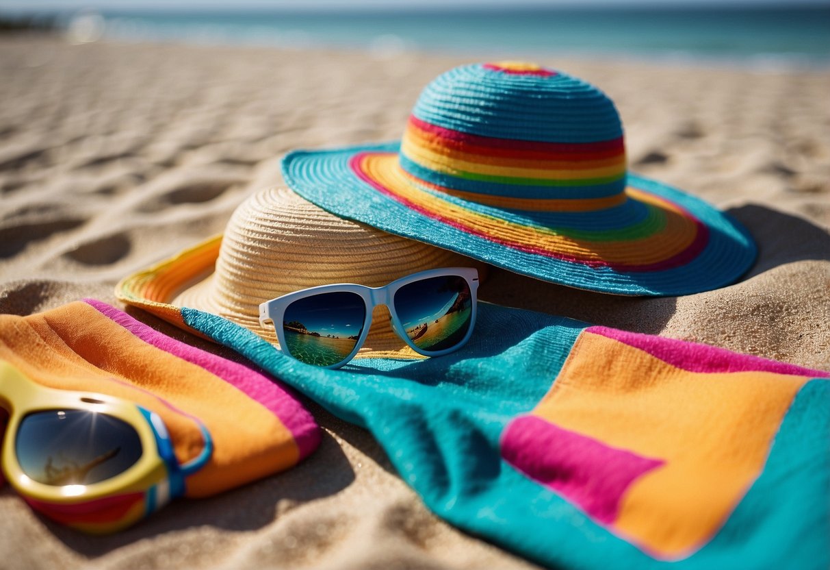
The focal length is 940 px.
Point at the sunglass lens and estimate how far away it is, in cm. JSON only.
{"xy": [74, 446], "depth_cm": 51.5}
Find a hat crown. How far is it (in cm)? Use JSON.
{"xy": [515, 137], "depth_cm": 69.9}
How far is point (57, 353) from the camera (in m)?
0.595
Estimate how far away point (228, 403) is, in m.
0.570
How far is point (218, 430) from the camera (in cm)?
54.0
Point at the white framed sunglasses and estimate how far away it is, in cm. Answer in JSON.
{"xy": [354, 304], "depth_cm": 62.1}
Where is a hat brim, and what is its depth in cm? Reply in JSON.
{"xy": [538, 242], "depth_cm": 67.9}
